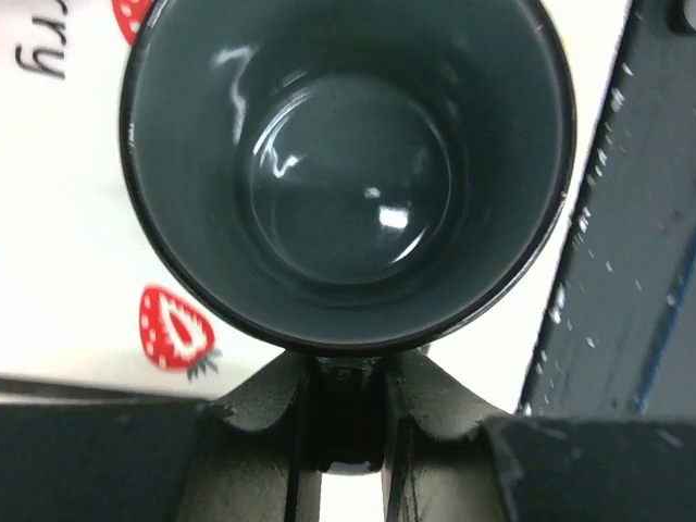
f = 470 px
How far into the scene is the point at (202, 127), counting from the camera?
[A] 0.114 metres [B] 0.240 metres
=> A
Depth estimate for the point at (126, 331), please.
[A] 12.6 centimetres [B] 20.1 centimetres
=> B
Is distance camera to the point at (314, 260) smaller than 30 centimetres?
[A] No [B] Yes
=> B
